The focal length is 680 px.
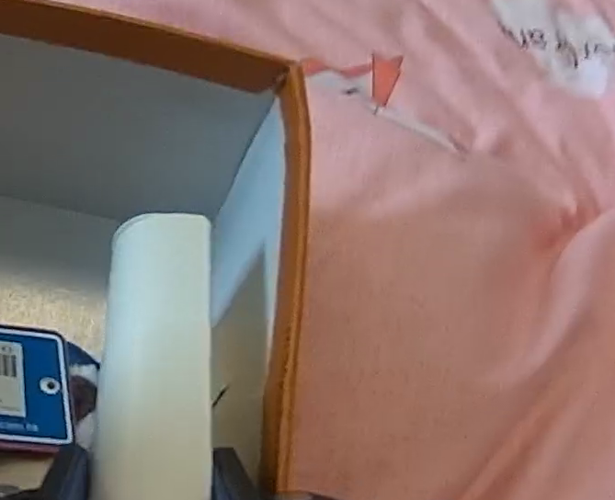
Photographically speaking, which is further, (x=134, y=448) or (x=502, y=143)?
(x=502, y=143)

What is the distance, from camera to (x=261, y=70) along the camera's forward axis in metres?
0.202

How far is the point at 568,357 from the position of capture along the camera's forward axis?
0.808 feet

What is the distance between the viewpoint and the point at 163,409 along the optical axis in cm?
12.3

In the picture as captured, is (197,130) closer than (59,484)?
No

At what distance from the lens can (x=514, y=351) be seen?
0.235 m

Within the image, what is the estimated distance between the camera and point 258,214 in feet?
0.698

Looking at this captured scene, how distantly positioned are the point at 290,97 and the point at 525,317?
123 millimetres

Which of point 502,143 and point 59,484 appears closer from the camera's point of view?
point 59,484

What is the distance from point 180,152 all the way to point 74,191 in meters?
0.051

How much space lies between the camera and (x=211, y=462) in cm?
12.6

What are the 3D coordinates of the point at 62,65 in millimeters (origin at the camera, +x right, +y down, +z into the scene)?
(-73, -58, 199)

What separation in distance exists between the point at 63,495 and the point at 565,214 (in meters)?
0.337

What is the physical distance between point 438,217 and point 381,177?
0.027 meters

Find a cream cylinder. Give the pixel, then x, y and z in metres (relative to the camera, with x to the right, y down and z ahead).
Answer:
(154,403), at (-0.028, 0.028, 0.123)

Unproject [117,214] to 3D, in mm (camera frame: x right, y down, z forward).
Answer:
(-76, -15, 270)

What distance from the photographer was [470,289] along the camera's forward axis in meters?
0.249

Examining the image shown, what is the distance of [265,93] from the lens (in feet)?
0.690
